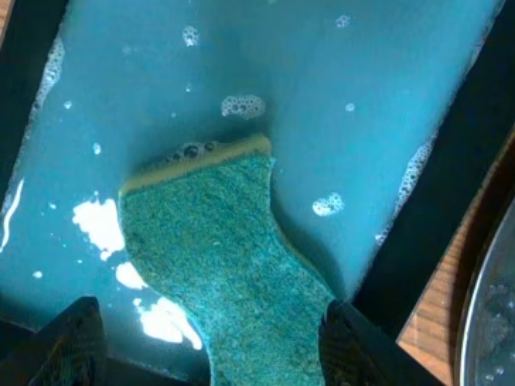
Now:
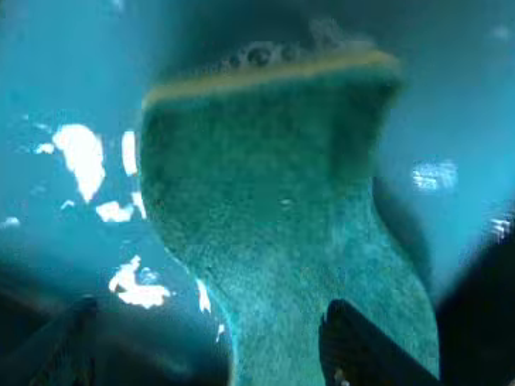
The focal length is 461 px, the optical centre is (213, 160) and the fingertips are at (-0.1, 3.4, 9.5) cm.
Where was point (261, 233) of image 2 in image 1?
[206, 266]
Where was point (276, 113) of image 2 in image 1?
[199, 189]
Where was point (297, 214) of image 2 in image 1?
[226, 250]
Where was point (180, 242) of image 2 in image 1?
[155, 279]
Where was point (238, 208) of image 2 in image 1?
[188, 252]
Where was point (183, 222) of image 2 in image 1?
[155, 266]
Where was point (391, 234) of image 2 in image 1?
[299, 254]
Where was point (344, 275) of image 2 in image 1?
[267, 287]
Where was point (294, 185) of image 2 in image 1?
[220, 232]
